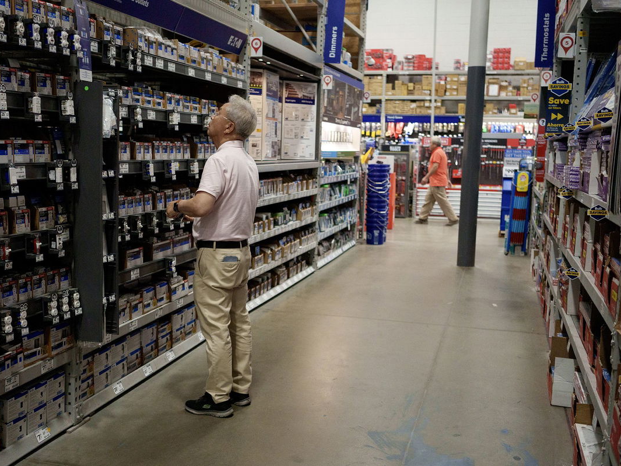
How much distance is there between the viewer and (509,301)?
22.1 ft

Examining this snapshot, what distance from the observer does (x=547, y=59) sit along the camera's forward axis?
6.42m

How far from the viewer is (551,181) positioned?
17.7ft

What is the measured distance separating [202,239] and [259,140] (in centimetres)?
299

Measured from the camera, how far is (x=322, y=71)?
7.77 m

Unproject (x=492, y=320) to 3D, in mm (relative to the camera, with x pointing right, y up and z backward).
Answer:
(1698, -817, -5967)

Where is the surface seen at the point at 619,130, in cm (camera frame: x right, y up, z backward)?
(110, 37, -228)

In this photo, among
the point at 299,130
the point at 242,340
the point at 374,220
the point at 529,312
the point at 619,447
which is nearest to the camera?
the point at 619,447

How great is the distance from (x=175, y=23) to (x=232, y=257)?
1679 millimetres

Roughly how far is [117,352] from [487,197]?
475 inches

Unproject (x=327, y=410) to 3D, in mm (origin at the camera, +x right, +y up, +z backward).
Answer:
(104, -1061, -3805)

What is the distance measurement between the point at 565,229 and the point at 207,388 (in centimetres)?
254

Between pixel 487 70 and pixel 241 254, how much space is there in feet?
47.4

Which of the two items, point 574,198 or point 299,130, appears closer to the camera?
point 574,198

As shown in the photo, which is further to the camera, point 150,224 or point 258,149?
point 258,149

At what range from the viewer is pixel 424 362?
4.74 m

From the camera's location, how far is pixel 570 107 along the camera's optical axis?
4319 millimetres

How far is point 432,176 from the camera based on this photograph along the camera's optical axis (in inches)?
502

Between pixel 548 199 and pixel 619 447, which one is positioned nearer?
pixel 619 447

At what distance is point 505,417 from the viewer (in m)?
3.76

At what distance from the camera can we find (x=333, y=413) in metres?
3.77

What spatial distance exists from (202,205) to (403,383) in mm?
1906

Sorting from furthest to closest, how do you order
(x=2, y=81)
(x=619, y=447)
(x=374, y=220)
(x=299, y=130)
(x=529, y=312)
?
(x=374, y=220) → (x=299, y=130) → (x=529, y=312) → (x=2, y=81) → (x=619, y=447)
